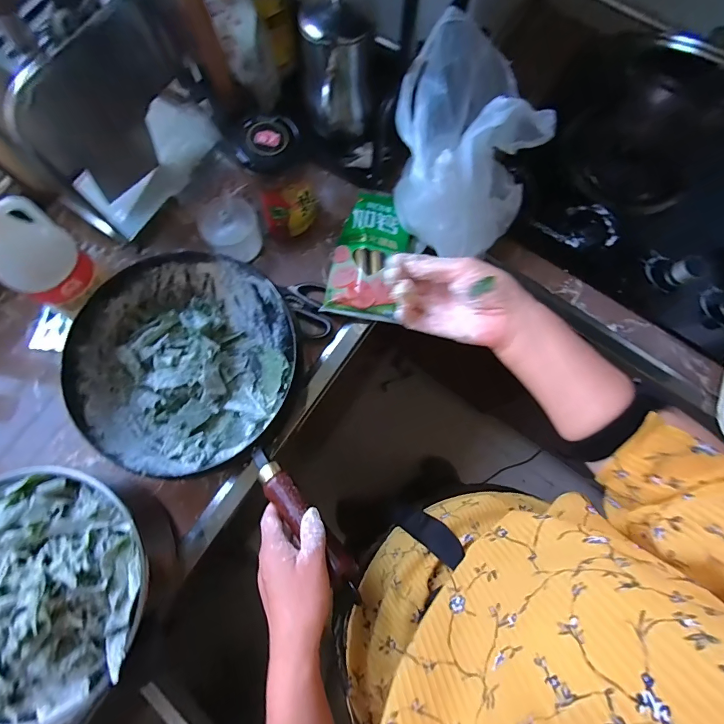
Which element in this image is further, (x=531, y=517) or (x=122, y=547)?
(x=122, y=547)

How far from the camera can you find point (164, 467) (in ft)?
1.567

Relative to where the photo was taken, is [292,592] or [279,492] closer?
[292,592]

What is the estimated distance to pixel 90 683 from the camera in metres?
0.384

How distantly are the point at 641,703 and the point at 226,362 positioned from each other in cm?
50.4

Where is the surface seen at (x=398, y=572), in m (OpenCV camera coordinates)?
(0.036, 0.207, 0.380)

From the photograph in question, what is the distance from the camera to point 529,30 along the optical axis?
28.88 inches

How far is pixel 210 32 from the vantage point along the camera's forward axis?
1.564 feet

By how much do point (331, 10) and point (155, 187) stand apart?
349 millimetres

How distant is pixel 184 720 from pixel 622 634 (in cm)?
58.5

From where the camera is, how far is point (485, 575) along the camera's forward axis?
0.303 meters

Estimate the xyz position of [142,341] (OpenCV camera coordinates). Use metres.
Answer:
(-0.284, -0.026, 0.499)

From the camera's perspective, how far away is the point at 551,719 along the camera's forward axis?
18.6 cm

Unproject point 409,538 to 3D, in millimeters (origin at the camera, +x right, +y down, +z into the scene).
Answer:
(52, 193, 422)

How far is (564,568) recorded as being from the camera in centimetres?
24.0

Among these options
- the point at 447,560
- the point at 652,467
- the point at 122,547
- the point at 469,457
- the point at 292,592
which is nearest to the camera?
the point at 652,467

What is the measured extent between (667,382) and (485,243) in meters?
0.329

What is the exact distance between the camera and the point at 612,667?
0.183 metres

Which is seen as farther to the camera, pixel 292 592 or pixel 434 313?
pixel 434 313

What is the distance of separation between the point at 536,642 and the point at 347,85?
0.651m

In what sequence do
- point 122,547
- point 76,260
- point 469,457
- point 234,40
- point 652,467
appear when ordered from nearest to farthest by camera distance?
1. point 652,467
2. point 122,547
3. point 76,260
4. point 234,40
5. point 469,457

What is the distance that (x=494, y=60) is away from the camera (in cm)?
48.5

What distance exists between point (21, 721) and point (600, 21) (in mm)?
1221
